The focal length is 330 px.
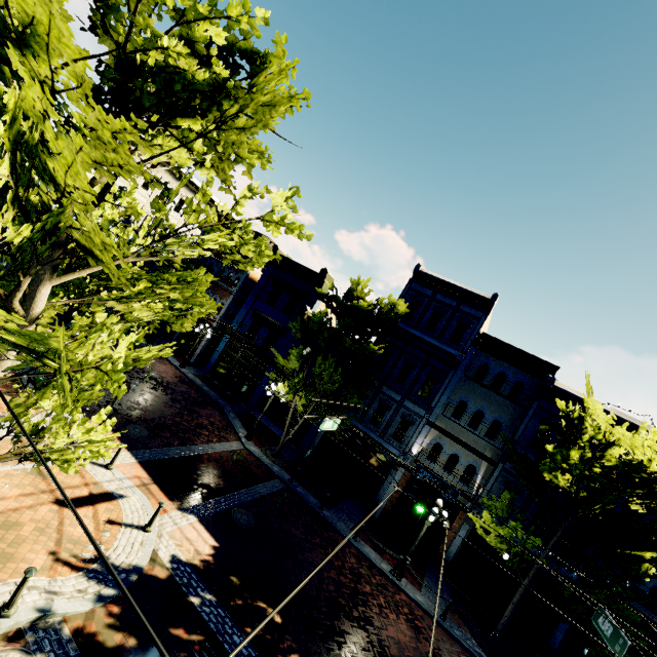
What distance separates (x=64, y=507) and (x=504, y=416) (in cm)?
1897

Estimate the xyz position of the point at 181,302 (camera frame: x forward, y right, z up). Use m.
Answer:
(5.20, -2.33, 0.41)

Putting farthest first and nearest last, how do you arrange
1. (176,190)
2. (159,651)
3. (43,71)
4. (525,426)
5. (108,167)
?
(525,426)
(176,190)
(108,167)
(43,71)
(159,651)

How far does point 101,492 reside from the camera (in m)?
9.64

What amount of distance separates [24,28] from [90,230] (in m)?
1.55

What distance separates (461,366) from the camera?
19.2m

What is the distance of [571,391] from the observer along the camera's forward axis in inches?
650

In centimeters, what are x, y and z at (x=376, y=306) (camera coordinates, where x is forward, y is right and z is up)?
(1800, 262, 121)

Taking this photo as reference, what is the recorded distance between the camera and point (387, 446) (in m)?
19.4

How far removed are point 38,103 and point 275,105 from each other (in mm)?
2687

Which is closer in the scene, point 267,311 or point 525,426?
point 525,426

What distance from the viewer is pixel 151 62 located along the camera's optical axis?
3.12 metres

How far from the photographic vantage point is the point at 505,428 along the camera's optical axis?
17.8 meters

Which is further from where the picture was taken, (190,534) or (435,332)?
(435,332)

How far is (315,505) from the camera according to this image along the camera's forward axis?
52.1 ft

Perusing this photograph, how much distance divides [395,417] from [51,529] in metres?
16.1

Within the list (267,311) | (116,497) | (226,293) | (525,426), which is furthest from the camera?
(226,293)

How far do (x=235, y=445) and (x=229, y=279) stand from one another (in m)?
15.1

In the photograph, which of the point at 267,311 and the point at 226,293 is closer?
the point at 267,311

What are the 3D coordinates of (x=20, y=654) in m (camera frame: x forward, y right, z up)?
(5.59, -5.25, -5.54)

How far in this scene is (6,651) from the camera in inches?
218

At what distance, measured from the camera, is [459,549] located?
16844 mm

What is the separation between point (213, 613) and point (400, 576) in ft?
29.2
